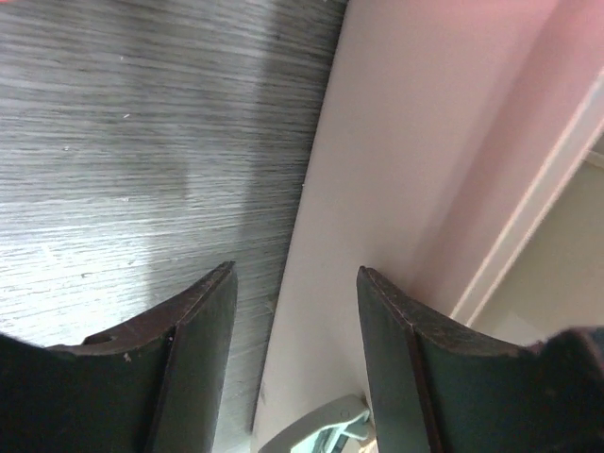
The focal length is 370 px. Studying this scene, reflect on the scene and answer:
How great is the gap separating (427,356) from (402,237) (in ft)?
0.232

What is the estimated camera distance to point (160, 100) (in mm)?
134

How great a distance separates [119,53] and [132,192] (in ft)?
0.173

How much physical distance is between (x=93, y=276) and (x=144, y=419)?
11.5 centimetres

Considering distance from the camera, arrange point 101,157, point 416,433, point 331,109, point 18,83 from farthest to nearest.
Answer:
point 331,109 > point 101,157 > point 18,83 > point 416,433

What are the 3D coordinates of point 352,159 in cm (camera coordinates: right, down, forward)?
(2.1, -2.9, 15.7)

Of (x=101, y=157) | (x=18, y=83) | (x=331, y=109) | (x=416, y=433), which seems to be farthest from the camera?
(x=331, y=109)

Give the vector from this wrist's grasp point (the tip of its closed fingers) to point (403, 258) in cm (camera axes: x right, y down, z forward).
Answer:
(3.9, -0.6, -1.3)

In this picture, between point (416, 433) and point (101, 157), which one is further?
point (101, 157)

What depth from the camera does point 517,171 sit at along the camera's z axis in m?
0.099

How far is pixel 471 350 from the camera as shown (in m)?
0.063

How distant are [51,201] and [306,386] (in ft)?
0.536

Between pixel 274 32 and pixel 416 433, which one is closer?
pixel 416 433

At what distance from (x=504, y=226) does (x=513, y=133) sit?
0.084ft

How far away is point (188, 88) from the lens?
0.137 m

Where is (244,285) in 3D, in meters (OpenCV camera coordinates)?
(-0.035, 0.035, 0.223)

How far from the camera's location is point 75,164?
5.12 inches

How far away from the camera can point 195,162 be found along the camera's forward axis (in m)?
0.157

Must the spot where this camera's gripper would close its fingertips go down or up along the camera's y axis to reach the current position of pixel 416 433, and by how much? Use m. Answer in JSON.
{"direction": "down", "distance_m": 0.026}

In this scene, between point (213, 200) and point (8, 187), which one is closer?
point (8, 187)

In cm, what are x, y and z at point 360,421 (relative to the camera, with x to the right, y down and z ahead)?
(2.5, 8.5, 16.1)

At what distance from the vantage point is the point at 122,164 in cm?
14.0

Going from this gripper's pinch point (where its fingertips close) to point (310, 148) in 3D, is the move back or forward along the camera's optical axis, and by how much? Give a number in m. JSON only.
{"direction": "forward", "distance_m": 0.040}

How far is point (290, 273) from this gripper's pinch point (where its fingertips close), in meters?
0.071

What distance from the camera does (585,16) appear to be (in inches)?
3.18

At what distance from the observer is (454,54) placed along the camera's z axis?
109 millimetres

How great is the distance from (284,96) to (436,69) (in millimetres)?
69
